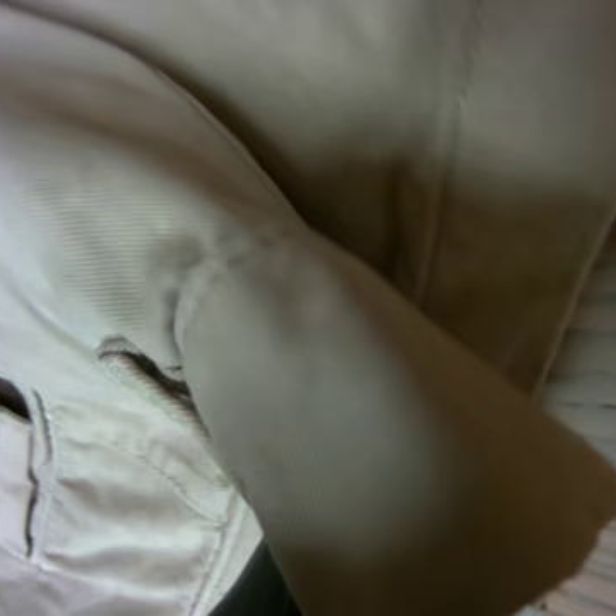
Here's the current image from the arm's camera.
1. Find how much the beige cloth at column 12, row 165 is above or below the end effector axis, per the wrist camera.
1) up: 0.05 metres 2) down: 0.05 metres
1
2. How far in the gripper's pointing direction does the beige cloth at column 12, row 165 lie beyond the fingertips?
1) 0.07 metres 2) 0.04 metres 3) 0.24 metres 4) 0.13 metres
2
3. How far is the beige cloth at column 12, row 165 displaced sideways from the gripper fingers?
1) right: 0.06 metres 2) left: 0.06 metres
2
